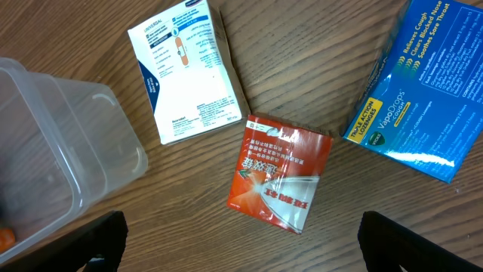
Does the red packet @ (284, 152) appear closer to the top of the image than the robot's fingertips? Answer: yes
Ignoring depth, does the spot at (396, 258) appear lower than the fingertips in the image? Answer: yes
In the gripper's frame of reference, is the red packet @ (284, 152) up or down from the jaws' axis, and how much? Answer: down: 25 millimetres
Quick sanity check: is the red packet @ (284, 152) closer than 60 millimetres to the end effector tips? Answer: no
